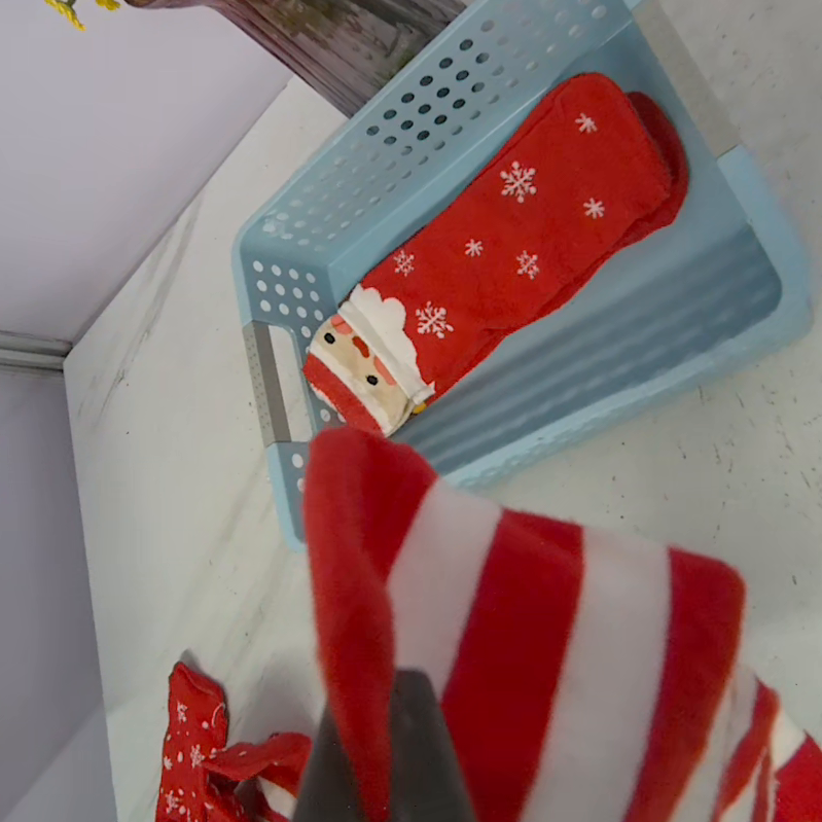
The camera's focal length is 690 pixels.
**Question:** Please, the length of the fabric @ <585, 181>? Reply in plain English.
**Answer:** Along its longest axis, the fabric @ <585, 181> measures 9.7 inches.

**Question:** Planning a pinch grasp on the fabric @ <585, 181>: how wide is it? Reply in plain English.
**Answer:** The fabric @ <585, 181> measures 3.3 inches across.

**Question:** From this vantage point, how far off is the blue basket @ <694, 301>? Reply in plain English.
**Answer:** From where the picture was taken, the blue basket @ <694, 301> is about 13.7 inches away.

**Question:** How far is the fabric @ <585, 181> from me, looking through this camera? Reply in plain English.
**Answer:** The camera is separated from the fabric @ <585, 181> by 14.7 inches.

